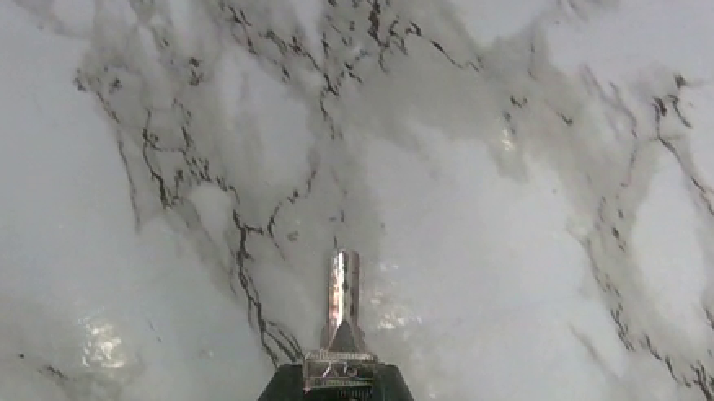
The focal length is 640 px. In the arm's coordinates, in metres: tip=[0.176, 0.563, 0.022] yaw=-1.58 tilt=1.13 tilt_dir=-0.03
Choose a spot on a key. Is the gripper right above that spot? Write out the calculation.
Key: at (344, 294)
Spot straight below the gripper: (343, 381)
Error right in the picture: about 0.000 m
Error up in the picture: about 0.021 m
Picture right, in the arm's axes = (cos(yaw), sin(yaw)) = (cos(-1.58), sin(-1.58)) = (-0.009, -1.000)
Picture up, in the arm's axes = (-sin(yaw), cos(yaw)) = (1.000, -0.009)
Move = error right * picture right + error up * picture up = 0.000 * (-0.009, -1.000) + 0.021 * (1.000, -0.009) = (0.021, 0.000) m
Goal = tip + move = (0.176, 0.563) + (0.021, 0.000) = (0.197, 0.563) m
Length of the move = sqrt(0.021^2 + 0.000^2) = 0.021 m
Lined up (within 0.02 m)? 0.021 >= 0.02, so no
